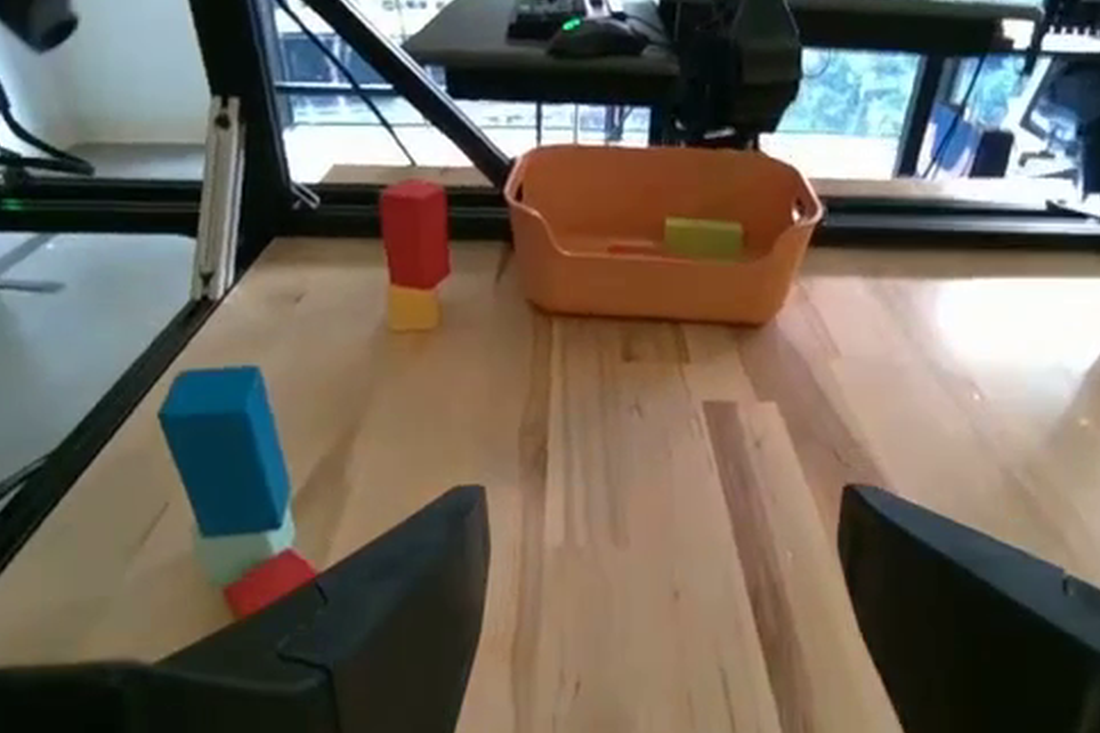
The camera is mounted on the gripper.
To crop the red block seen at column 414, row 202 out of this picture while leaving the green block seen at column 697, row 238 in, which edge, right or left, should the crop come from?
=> Left
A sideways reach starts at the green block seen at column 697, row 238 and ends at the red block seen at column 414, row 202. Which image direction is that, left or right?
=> Left
